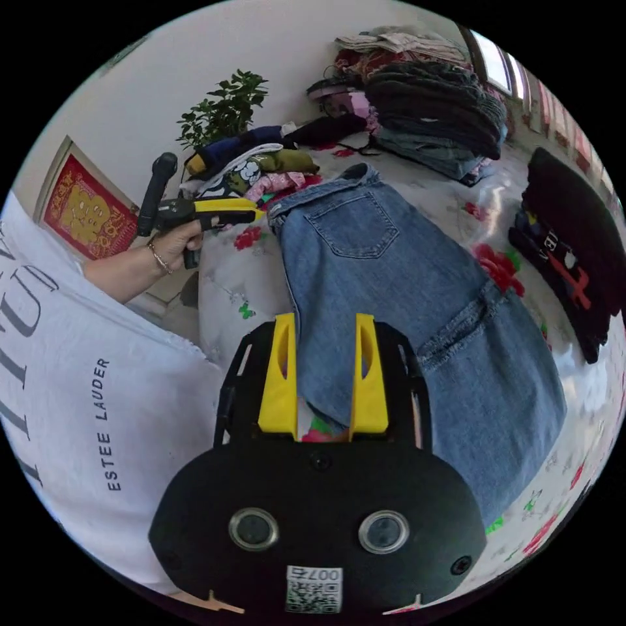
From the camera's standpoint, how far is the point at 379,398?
6.7 cm

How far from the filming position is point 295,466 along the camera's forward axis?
43 millimetres

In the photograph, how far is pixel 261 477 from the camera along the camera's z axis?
0.04m

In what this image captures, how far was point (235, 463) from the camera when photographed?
0.04 metres

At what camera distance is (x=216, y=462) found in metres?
0.04

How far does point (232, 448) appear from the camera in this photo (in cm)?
4.7

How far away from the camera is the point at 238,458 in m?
0.04

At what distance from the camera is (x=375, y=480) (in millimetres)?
38

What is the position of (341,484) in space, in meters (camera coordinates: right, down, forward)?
(0.009, 0.045, 0.038)

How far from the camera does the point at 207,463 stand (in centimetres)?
4.2
